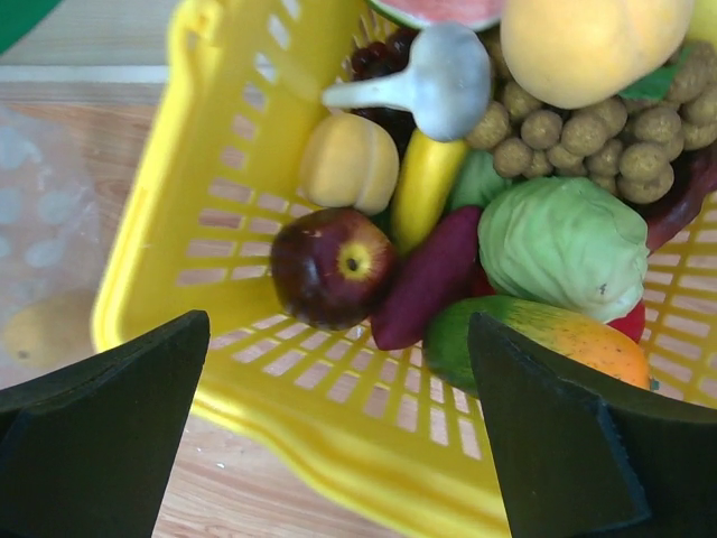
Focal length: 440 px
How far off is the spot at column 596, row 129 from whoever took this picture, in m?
0.220 meters
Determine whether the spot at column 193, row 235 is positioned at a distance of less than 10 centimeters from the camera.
no
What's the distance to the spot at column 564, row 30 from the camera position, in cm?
18.9 centimeters
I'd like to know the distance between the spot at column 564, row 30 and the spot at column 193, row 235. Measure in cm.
18.9 centimeters
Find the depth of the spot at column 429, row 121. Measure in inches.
9.8 inches
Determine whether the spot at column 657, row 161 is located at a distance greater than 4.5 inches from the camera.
yes
